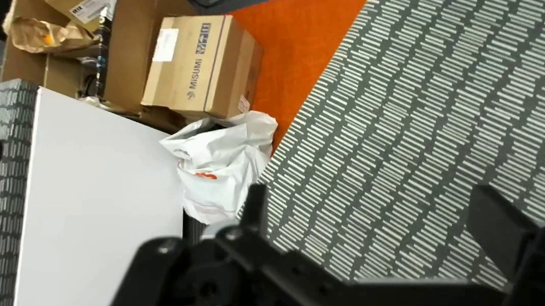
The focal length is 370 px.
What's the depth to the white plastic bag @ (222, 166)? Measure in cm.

97.0 centimeters.

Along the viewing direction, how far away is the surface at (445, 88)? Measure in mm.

418 millimeters.

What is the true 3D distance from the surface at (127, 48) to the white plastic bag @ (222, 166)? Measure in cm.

43.0 centimeters.

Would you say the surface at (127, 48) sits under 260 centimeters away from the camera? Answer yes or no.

Yes.

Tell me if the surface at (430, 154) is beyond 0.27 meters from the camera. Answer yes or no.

Yes.

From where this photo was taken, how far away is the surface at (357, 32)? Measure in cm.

47.7 centimeters.

